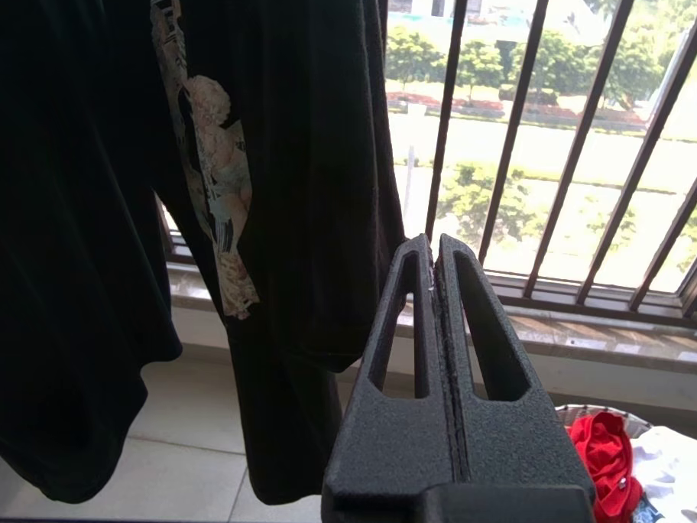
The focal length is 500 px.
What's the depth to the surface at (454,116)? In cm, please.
~93.9 cm
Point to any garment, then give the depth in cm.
(607,468), 77.8 cm
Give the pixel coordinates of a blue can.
not in view
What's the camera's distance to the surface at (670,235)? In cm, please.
~100.1 cm
